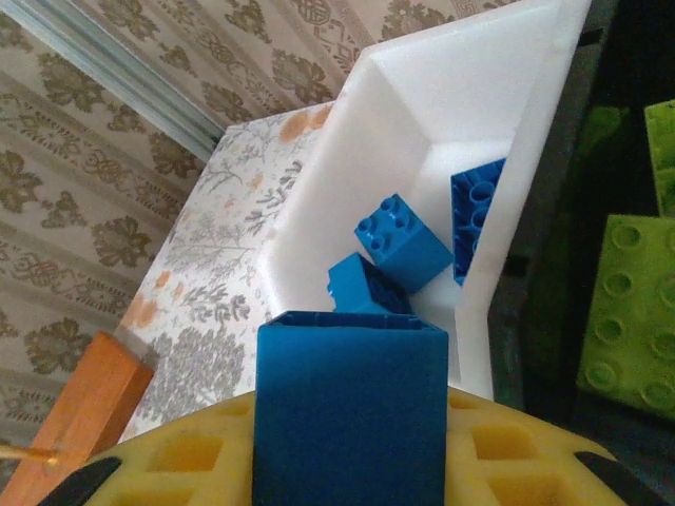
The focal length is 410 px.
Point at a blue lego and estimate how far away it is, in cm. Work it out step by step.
Position in the image: (350, 429)
Edges: (256, 407), (445, 413)
Size in pixels = sqrt((445 - 256)^2 + (413 - 407)^2) = 189 px
Actual size ≈ 3.0 cm
Depth = focal length * actual size / size in pixels = 410 * 3.0 / 189 = 6.5 cm
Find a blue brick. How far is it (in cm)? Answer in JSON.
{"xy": [360, 287], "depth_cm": 19.5}
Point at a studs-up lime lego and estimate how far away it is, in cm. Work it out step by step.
Position in the image: (627, 366)
Edges: (625, 216), (625, 403)
Size in pixels = 403 - 216 = 187 px
Actual size ≈ 6.3 cm
Depth = focal length * actual size / size in pixels = 410 * 6.3 / 187 = 13.8 cm
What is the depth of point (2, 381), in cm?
44.3
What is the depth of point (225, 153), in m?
0.49
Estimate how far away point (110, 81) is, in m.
0.49
